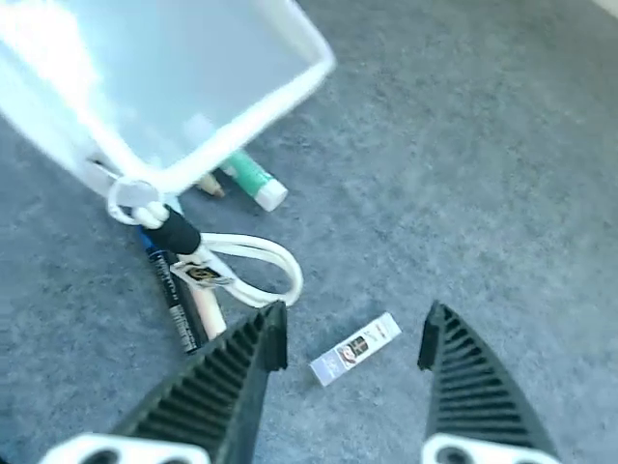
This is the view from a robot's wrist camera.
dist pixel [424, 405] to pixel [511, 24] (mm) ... 323
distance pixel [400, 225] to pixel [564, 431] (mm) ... 171
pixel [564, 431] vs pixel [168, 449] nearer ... pixel [168, 449]
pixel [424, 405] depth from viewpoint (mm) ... 275
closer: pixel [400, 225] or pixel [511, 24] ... pixel [400, 225]
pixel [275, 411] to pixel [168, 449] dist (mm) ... 200
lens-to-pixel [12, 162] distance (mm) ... 274
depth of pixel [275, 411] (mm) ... 261
